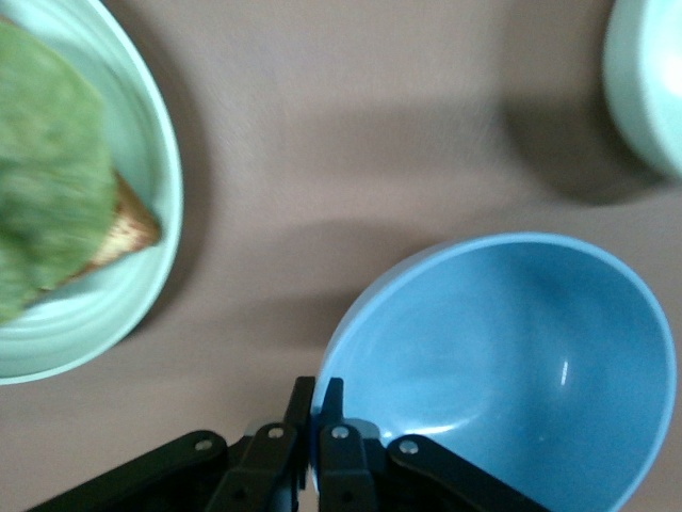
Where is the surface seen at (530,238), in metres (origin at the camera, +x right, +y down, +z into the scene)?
(0.062, -0.007, 0.138)

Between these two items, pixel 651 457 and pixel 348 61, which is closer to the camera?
pixel 651 457

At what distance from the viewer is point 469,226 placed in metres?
0.21

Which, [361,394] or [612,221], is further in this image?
[612,221]

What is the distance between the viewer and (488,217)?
0.693ft

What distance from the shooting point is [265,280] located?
0.22 m

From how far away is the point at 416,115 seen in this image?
0.643 ft

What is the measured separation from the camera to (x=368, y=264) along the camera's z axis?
8.51 inches

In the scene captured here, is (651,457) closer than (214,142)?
Yes

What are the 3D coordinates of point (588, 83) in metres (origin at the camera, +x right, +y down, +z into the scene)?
(0.116, -0.084, 0.194)

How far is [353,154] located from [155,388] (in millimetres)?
170

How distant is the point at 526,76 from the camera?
19.2cm

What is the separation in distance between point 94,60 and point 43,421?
0.20m

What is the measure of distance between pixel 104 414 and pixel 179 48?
201 millimetres

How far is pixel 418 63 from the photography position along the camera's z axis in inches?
7.47

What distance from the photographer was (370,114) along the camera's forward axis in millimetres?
195

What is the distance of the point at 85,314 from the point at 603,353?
243 mm
